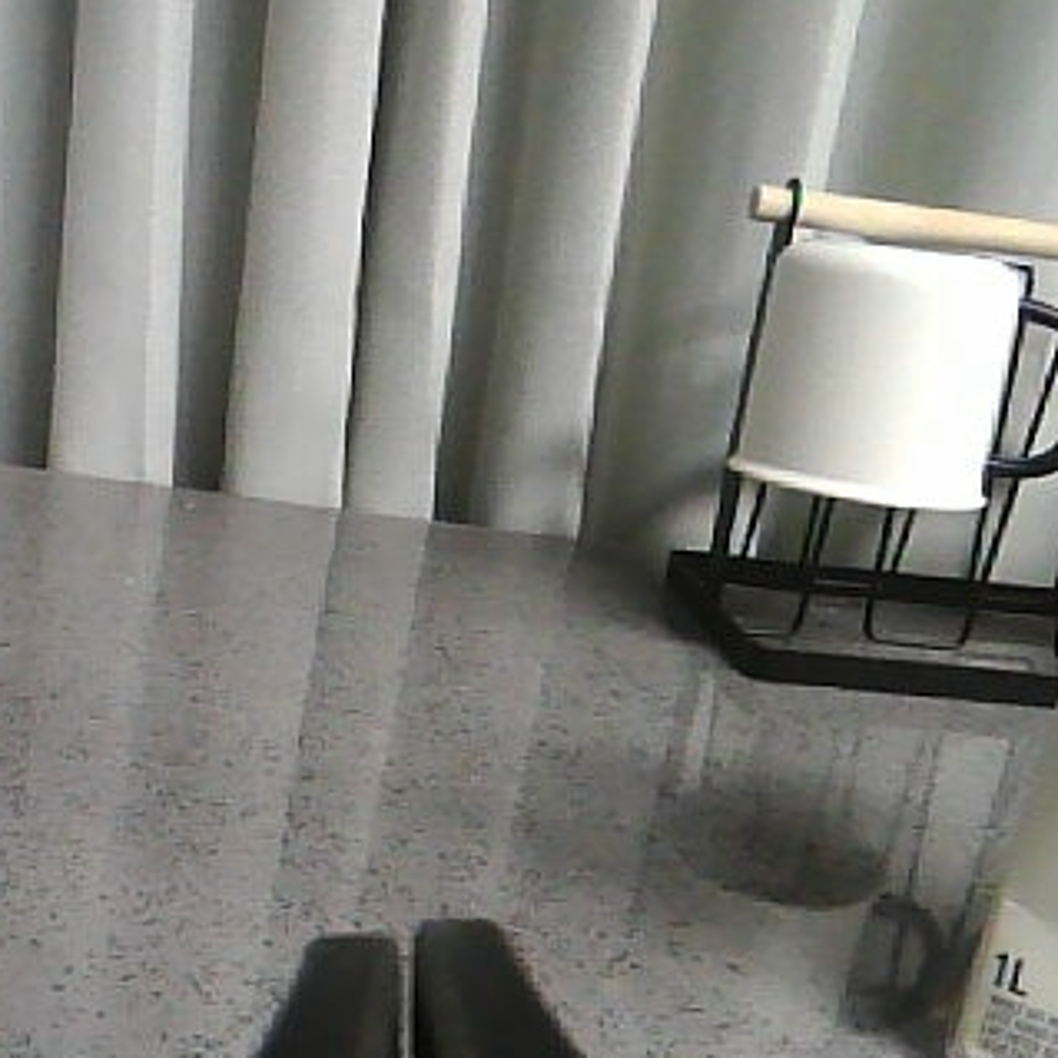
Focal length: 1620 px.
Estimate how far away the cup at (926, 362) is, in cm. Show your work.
Real size ≈ 8.9 cm
Edges: (901, 506), (946, 255)
Size in pixels = √((946 − 901)² + (506 − 255)²) = 255 px
Depth = focal length × real size / size in pixels = 1620 × 8.9 / 255 = 56.5 cm
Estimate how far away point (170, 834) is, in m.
0.43
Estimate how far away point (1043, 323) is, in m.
0.60
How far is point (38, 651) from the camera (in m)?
0.54
